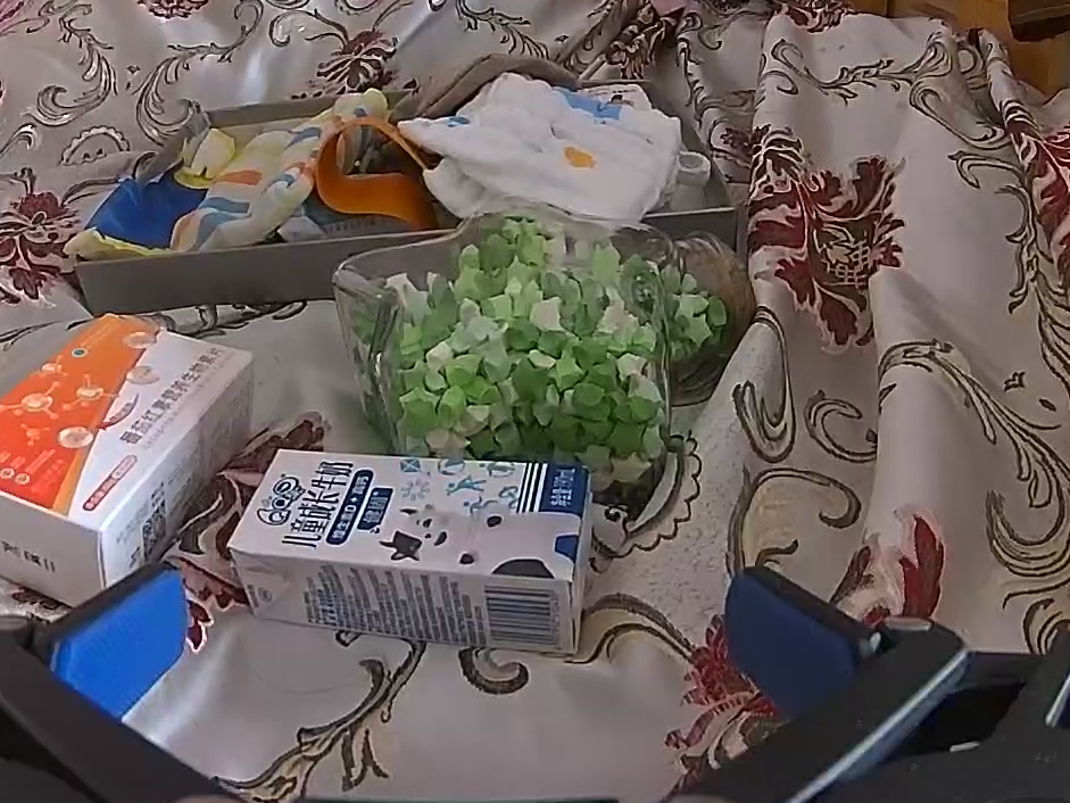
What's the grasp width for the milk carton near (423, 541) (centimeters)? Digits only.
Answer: 6.3
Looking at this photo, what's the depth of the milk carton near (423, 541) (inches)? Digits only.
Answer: 10.1
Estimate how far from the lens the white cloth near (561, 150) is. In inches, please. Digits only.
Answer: 15.6
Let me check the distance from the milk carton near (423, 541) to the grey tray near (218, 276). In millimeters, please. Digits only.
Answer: 221
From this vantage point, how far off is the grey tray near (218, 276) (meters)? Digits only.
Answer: 0.418
